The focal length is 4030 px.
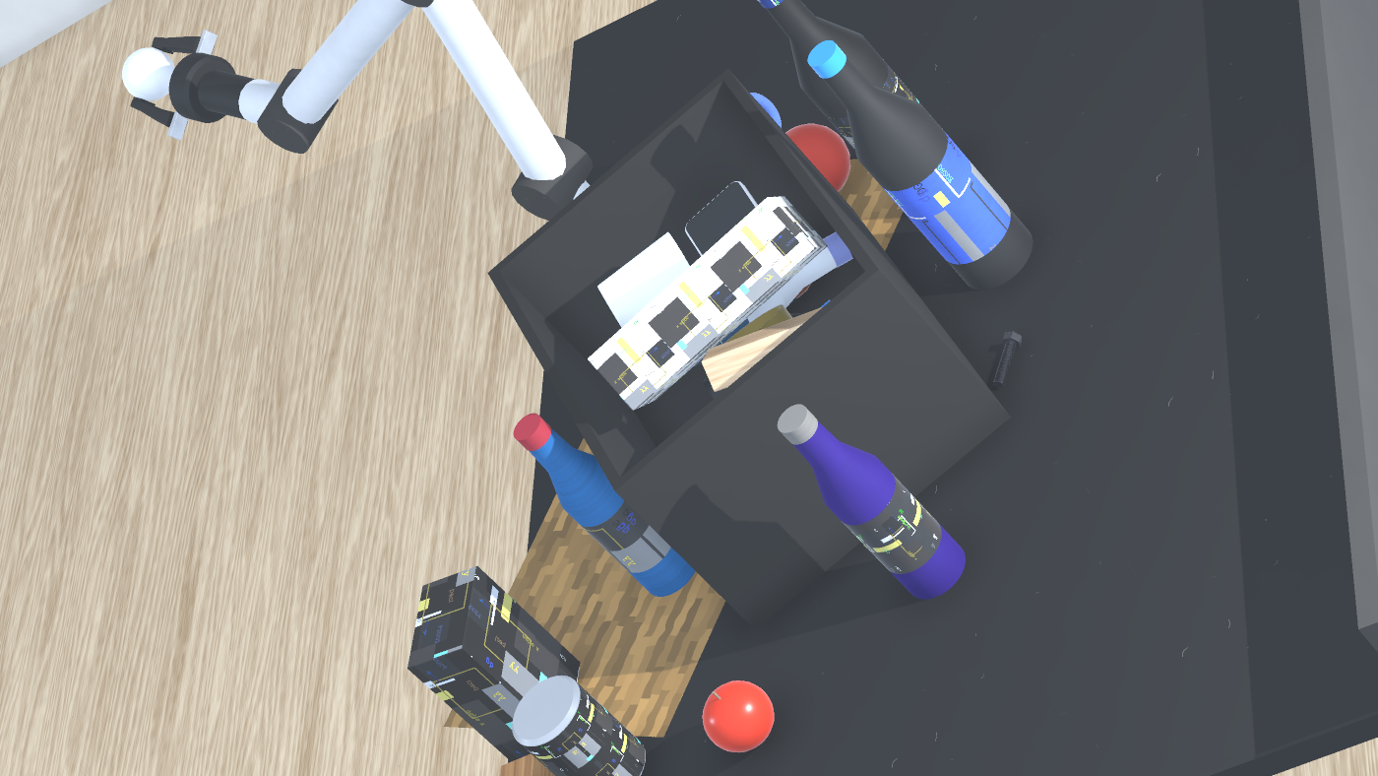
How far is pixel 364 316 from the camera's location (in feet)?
19.997

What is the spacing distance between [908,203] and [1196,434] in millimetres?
377

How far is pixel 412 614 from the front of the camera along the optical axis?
556.8 centimetres

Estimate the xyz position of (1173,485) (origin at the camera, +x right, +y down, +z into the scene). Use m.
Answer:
(0.413, 0.083, 3.431)

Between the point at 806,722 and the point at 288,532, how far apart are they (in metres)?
2.443

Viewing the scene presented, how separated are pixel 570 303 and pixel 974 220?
42.5 cm

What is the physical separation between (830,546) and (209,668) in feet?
7.620

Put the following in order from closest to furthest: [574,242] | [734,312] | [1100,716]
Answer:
[1100,716] → [734,312] → [574,242]

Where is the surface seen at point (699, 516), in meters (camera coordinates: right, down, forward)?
(0.009, 0.113, 3.553)

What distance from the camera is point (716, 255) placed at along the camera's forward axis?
353.6 centimetres

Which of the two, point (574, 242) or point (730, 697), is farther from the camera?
point (574, 242)

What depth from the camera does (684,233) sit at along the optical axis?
12.694 ft

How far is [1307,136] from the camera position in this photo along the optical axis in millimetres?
3604

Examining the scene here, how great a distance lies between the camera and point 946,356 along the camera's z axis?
3552 millimetres

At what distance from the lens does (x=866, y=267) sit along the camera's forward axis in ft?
11.458

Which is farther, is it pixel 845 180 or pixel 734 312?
pixel 845 180

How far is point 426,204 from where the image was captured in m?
6.184

